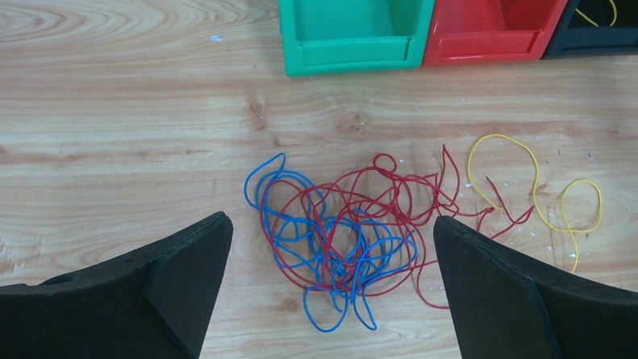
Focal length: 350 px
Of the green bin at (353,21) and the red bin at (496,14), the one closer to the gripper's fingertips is the green bin.
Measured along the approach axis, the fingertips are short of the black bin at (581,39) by 23 centimetres.
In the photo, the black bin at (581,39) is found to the right of the gripper.
